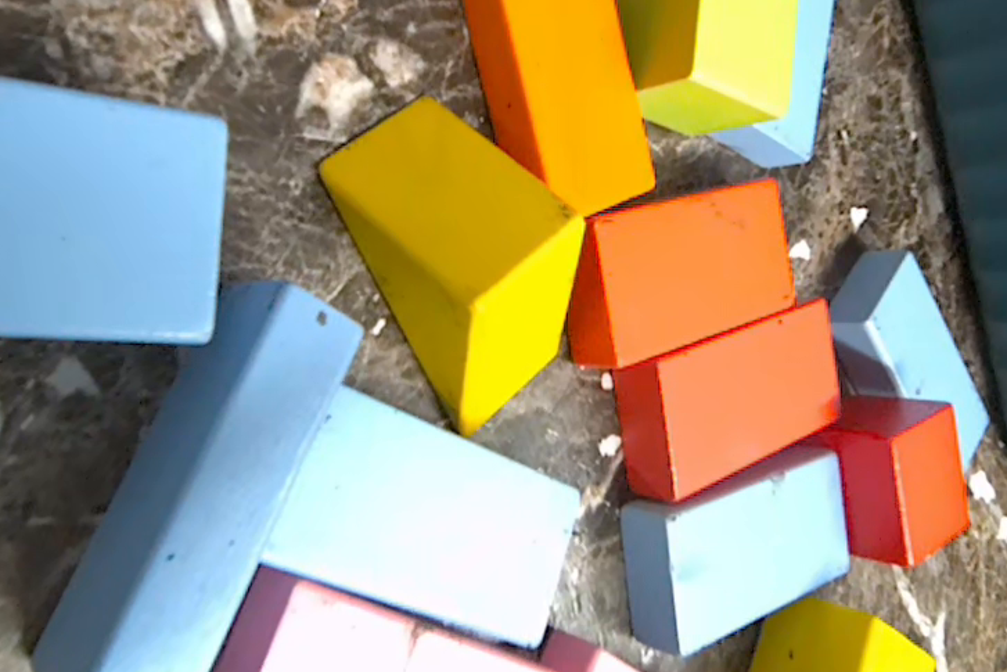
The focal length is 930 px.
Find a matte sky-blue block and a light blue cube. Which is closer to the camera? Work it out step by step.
Matte sky-blue block: at (89, 179), depth ≈ 11.8 cm
Light blue cube: at (726, 554), depth ≈ 20.4 cm
Comparison: 11.8 < 20.4
Closer: matte sky-blue block
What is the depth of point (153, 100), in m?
0.152
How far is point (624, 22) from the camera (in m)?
0.204
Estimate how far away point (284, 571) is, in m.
0.146
